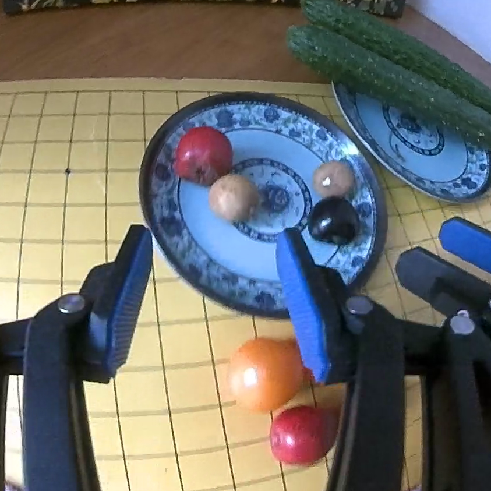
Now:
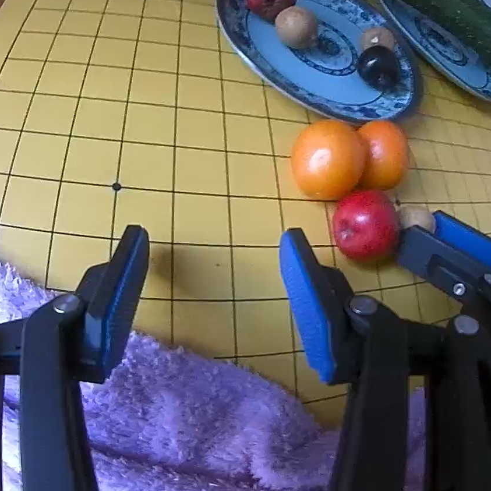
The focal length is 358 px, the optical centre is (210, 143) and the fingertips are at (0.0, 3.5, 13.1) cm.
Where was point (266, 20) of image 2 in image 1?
[201, 185]
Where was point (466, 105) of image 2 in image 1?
[442, 208]
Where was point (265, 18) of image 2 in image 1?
[199, 183]
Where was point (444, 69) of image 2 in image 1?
[415, 180]
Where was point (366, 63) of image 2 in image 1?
[317, 224]
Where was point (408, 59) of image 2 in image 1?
[371, 184]
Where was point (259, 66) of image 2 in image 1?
[192, 264]
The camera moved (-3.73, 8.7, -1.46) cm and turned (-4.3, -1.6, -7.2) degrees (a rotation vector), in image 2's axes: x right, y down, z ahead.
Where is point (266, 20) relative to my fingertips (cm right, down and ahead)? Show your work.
Same point in image 1: (201, 185)
Lens distortion: small
Corrected for the turn = (201, 185) rotated by (4.3, 1.6, 7.2) degrees = (208, 157)
Disparity in y = 157 − 20 = 137 px
Pixels from centre = 157 − 143 = 14 px
Depth = (focal length × move down − pixels from centre × move ahead) / disparity = (358 × 8.7 − 14 × (-1.46)) / 137 = (3114.6 − (-20.44)) / 137 = 3135.04 / 137 = 22.9 cm
Right of the camera ≈ 3.8 cm
Down from the camera ≈ -8.3 cm
From the fingertips = (right, down, depth) − fingertips = (3.8, -8.3, 22.9) − (0.0, 3.5, 13.1) = (3.8, -11.8, 9.8) cm
Would the fingertips close on that exact spot? no
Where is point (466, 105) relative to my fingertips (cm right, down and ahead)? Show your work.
Same point in image 1: (442, 208)
Lens distortion: too large to triangulate
Estimated depth ≈ 24.3 cm
Right of the camera ≈ 21.5 cm
Down from the camera ≈ -3.2 cm
From the fingertips = (right, down, depth) − fingertips = (21.5, -3.2, 24.3) − (0.0, 3.5, 13.1) = (21.5, -6.7, 11.2) cm
Would the fingertips close on that exact spot? no
